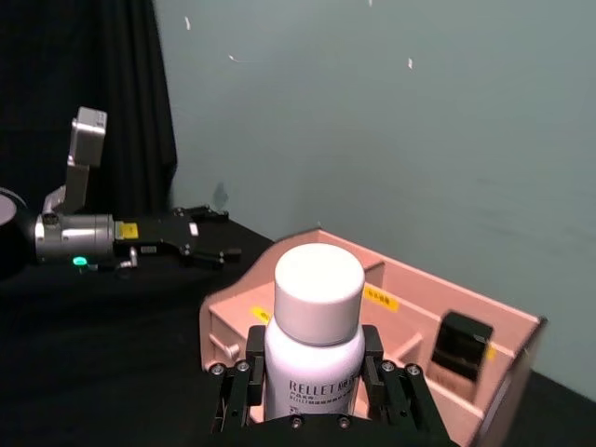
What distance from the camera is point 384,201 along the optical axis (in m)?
0.591

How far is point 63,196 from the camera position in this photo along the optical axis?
36.6 cm

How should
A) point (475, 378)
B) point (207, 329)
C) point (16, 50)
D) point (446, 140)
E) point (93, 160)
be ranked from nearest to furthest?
1. point (475, 378)
2. point (93, 160)
3. point (207, 329)
4. point (446, 140)
5. point (16, 50)

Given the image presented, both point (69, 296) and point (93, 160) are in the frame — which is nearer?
point (93, 160)

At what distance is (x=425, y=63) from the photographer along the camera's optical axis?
1.635 ft

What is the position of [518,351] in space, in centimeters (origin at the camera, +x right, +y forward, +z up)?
(17.0, 27.7, -9.7)

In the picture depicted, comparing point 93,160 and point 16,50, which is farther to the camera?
point 16,50

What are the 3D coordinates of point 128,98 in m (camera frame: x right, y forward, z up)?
(-0.437, 0.955, 0.330)

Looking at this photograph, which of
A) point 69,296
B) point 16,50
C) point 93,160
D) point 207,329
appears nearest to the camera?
point 93,160

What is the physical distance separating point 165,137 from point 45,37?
0.342 metres

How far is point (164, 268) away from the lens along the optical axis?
2.126 feet

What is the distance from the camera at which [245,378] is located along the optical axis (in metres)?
0.134

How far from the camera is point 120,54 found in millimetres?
930

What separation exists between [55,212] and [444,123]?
48.5cm

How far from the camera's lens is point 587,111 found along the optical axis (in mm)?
385

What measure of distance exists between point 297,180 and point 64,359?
475 millimetres

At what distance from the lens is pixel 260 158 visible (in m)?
0.794

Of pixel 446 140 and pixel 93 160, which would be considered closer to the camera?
pixel 93 160

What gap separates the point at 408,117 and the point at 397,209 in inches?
5.44

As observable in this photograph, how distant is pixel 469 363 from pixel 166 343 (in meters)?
0.351

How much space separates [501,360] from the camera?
0.299m

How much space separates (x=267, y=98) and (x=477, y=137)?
421mm

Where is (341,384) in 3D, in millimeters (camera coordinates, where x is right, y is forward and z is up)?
(17, 136, -60)
